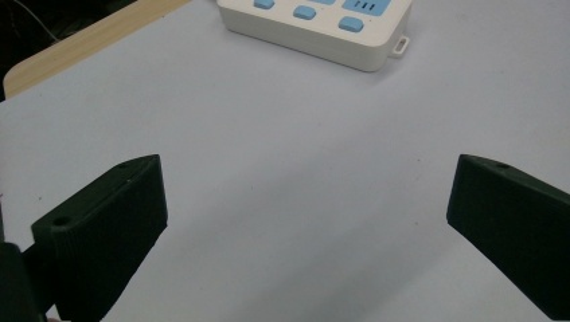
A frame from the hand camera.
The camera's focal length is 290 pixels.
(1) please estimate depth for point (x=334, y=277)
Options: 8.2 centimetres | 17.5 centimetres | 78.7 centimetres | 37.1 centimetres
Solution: 17.5 centimetres
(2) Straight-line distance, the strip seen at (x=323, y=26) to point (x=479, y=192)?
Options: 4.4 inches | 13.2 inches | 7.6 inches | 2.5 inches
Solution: 7.6 inches
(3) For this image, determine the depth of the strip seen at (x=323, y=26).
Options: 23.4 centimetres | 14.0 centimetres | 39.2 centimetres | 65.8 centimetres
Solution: 23.4 centimetres
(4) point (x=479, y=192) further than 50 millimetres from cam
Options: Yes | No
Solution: Yes
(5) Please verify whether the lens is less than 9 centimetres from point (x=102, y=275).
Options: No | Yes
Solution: Yes
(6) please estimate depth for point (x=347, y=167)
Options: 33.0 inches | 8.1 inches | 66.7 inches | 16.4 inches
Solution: 8.1 inches
